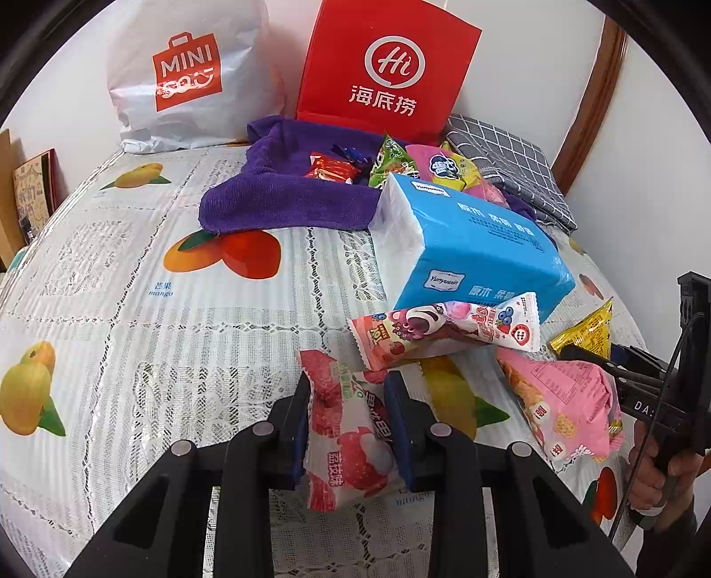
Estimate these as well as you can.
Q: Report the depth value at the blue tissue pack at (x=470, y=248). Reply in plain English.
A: The blue tissue pack at (x=470, y=248) sits about 13.6 centimetres away.
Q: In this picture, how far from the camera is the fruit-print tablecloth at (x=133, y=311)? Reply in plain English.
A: I'd estimate 12.1 centimetres.
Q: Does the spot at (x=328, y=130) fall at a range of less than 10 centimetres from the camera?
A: no
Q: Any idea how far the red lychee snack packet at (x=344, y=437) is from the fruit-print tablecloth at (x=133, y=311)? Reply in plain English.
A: Best guess: 13.5 centimetres.
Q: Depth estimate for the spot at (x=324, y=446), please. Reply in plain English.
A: 8.8 centimetres or so.
